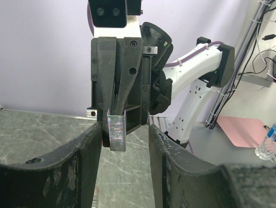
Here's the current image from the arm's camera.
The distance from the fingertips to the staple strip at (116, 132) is 0.3 inches.
